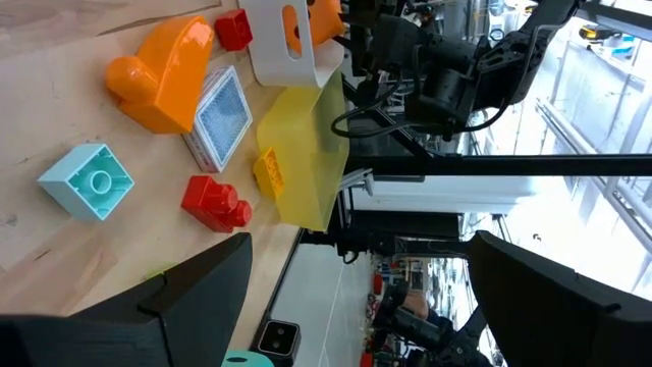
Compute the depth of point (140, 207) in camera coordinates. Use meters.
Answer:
around 0.241 meters
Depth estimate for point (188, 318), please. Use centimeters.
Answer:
around 6.9 centimeters
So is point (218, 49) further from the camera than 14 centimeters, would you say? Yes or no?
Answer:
yes
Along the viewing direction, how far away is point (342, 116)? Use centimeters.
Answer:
around 62.5 centimeters
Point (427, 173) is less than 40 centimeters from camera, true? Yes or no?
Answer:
no
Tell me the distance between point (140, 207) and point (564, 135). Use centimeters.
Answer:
around 454.3 centimeters
